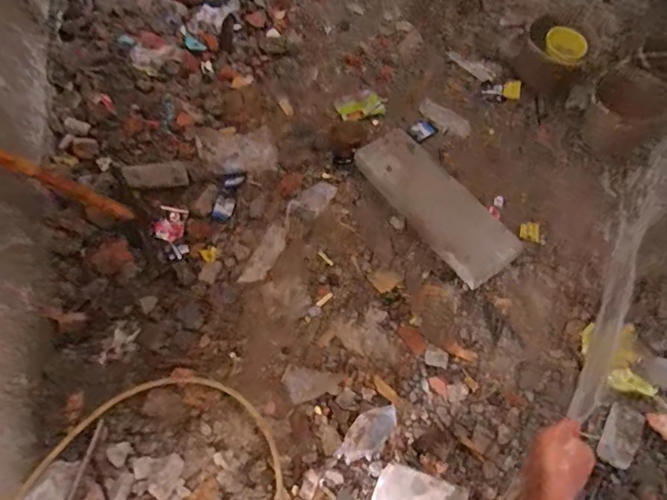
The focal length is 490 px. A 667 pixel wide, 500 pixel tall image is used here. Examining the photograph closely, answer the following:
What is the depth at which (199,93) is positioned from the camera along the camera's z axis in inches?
74.32

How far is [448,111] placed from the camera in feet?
5.774

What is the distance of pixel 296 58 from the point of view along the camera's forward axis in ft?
6.687

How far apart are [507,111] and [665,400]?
3.526 feet

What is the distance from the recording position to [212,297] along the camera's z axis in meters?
1.503

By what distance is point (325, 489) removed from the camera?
4.013 ft

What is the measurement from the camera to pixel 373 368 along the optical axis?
1368mm

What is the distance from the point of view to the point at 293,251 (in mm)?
1569

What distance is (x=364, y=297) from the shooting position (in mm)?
1464

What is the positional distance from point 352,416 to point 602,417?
2.138 ft

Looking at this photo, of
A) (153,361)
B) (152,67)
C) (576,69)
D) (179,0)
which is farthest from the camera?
(179,0)

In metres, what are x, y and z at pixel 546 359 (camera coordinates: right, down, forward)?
(0.582, 0.299, 1.323)

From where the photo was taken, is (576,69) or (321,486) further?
(576,69)

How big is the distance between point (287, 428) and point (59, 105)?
1428 mm

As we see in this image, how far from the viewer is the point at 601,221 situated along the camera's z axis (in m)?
1.546

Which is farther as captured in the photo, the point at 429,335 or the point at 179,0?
the point at 179,0

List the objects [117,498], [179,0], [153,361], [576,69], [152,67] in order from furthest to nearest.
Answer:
[179,0] → [152,67] → [576,69] → [153,361] → [117,498]

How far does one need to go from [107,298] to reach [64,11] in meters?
1.319

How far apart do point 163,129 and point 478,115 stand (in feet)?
3.790

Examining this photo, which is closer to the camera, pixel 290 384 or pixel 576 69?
pixel 290 384

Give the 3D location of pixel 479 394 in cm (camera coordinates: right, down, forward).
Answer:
(38.8, 38.5, 129.7)

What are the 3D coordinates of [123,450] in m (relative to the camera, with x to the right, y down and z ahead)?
(-0.544, 0.523, 1.305)

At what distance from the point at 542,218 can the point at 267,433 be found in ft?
3.496
